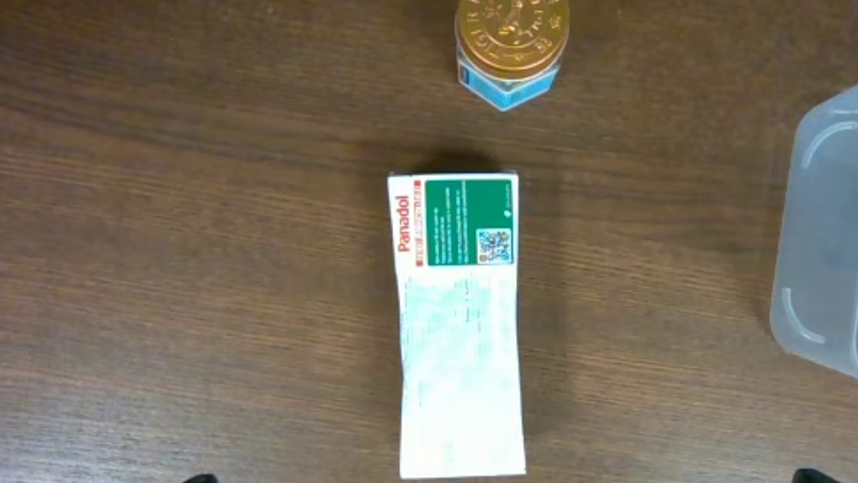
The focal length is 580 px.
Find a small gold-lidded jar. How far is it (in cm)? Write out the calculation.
Location: (512, 22)
Edges: (457, 46), (565, 46)
Size in the image = 565 − 457 = 108 px
Actual size ≈ 3.8 cm
Distance from the camera = focal length × actual size / size in the image = 580 × 3.8 / 108 = 20.4 cm
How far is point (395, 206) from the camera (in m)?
0.222
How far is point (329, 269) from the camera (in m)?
0.250
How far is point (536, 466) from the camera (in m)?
0.262
